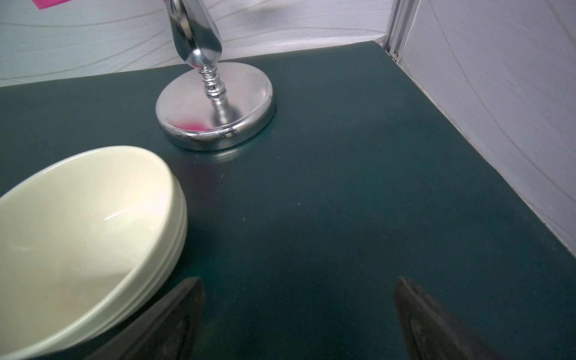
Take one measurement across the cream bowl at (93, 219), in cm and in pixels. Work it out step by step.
True size ≈ 11.5 cm
Edges: (93, 150), (93, 336)
Size in pixels = 336 − 150 = 186 px
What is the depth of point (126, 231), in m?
0.167
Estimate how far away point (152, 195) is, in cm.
16.9
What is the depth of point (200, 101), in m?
0.267
